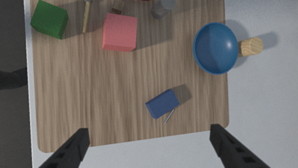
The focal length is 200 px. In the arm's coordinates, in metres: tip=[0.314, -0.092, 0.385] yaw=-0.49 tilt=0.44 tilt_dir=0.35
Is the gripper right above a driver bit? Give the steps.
Driver bit: at (168, 116)
Going straight down, the gripper lands at: (106, 100)
Error right in the picture ≈ 0.138 m
Error up in the picture ≈ -0.044 m
Picture right, in the arm's axes = (cos(yaw), sin(yaw)) = (cos(-0.49), sin(-0.49)) = (0.882, -0.471)
Picture up, in the arm's axes = (-sin(yaw), cos(yaw)) = (0.471, 0.882)
Move = error right × picture right + error up × picture up = 0.138 × (0.882, -0.471) + (-0.044) × (0.471, 0.882) = (0.101, -0.104) m
Goal = tip + move = (0.314, -0.092) + (0.101, -0.104) = (0.415, -0.196) m
Length of the move = √(0.101² + (-0.104)²) = 0.145 m
Lined up (within 0.02 m)? 0.145 ≥ 0.02, so no
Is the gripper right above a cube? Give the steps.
Cube: at (49, 19)
Going straight down, the gripper lands at: (106, 100)
Error right in the picture ≈ -0.096 m
Error up in the picture ≈ 0.148 m
Picture right, in the arm's axes = (cos(yaw), sin(yaw)) = (cos(-0.49), sin(-0.49)) = (0.882, -0.471)
Picture up, in the arm's axes = (-sin(yaw), cos(yaw)) = (0.471, 0.882)
Move = error right × picture right + error up × picture up = -0.096 × (0.882, -0.471) + 0.148 × (0.471, 0.882) = (-0.015, 0.176) m
Goal = tip + move = (0.314, -0.092) + (-0.015, 0.176) = (0.299, 0.084) m
Length of the move = √((-0.015)² + 0.176²) = 0.177 m
Lined up (within 0.02 m)? 0.177 ≥ 0.02, so no
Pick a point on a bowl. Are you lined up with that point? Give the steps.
Bowl: at (215, 48)
Going straight down, the gripper lands at: (106, 100)
Error right in the picture ≈ 0.269 m
Error up in the picture ≈ 0.113 m
Picture right, in the arm's axes = (cos(yaw), sin(yaw)) = (cos(-0.49), sin(-0.49)) = (0.882, -0.471)
Picture up, in the arm's axes = (-sin(yaw), cos(yaw)) = (0.471, 0.882)
Move = error right × picture right + error up × picture up = 0.269 × (0.882, -0.471) + 0.113 × (0.471, 0.882) = (0.290, -0.027) m
Goal = tip + move = (0.314, -0.092) + (0.290, -0.027) = (0.604, -0.119) m
Length of the move = √(0.290² + (-0.027)²) = 0.291 m
Lined up (within 0.02 m)? 0.291 ≥ 0.02, so no
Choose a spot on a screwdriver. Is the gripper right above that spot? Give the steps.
Screwdriver: at (86, 15)
Going straight down, the gripper lands at: (106, 100)
Error right in the picture ≈ -0.035 m
Error up in the picture ≈ 0.170 m
Picture right, in the arm's axes = (cos(yaw), sin(yaw)) = (cos(-0.49), sin(-0.49)) = (0.882, -0.471)
Picture up, in the arm's axes = (-sin(yaw), cos(yaw)) = (0.471, 0.882)
Move = error right × picture right + error up × picture up = -0.035 × (0.882, -0.471) + 0.170 × (0.471, 0.882) = (0.049, 0.166) m
Goal = tip + move = (0.314, -0.092) + (0.049, 0.166) = (0.363, 0.074) m
Length of the move = √(0.049² + 0.166²) = 0.173 m
Lined up (within 0.02 m)? 0.173 ≥ 0.02, so no
